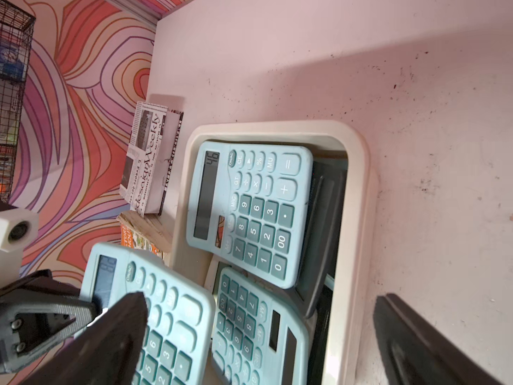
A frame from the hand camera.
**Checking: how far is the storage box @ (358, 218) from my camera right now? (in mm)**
167

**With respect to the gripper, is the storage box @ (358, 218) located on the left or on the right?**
right

